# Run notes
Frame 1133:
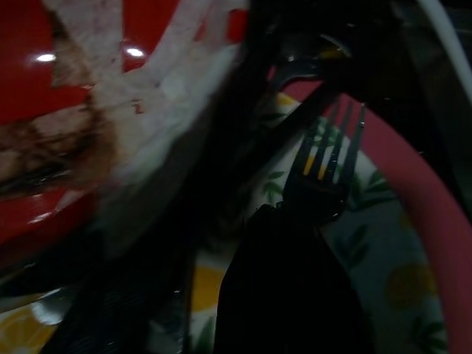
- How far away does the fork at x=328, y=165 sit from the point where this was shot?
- around 11.9 cm
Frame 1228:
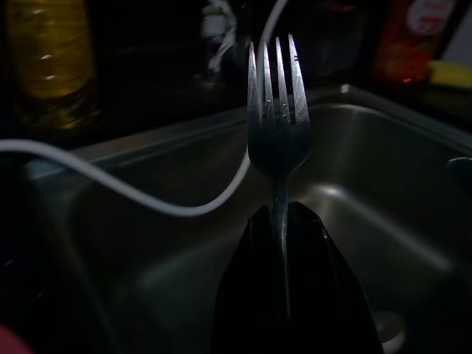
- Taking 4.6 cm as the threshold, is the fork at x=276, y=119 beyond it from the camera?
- yes
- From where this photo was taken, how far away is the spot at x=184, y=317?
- around 42.5 cm
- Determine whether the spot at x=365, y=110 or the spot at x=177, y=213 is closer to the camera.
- the spot at x=177, y=213
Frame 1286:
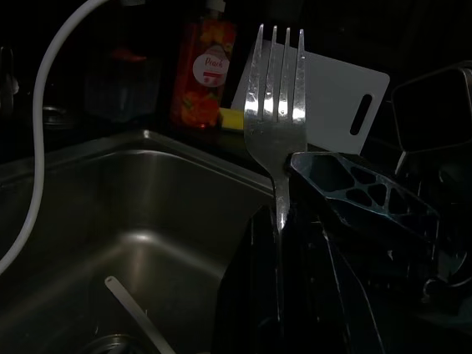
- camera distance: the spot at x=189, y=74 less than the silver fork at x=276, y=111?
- no
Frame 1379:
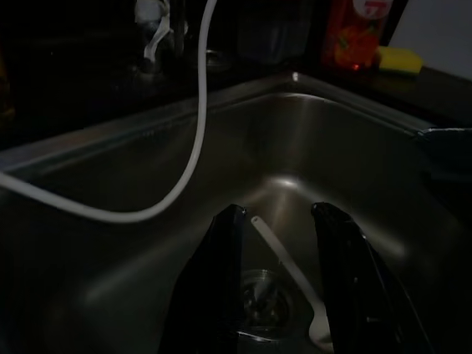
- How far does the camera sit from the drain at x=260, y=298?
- around 45.3 cm
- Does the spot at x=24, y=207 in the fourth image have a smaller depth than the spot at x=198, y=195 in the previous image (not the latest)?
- yes
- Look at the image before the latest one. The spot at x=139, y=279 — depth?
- around 55.3 cm
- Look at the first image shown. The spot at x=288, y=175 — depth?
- around 11.9 cm
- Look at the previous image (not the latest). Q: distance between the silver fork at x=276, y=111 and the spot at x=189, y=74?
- around 50.0 cm
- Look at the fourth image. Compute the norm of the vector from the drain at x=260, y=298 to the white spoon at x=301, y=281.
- around 6.4 cm
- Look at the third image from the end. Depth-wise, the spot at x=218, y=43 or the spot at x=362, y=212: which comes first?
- the spot at x=218, y=43
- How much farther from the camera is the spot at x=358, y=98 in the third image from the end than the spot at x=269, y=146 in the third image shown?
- 45.2 cm
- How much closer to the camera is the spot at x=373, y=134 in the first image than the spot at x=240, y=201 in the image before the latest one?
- 43.7 cm
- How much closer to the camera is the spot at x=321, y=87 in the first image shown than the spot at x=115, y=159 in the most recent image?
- 22.7 cm
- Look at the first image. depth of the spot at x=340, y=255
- around 10.4 cm
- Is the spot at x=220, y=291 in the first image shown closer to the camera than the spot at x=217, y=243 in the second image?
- yes
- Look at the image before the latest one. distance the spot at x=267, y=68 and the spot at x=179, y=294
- around 48.5 cm
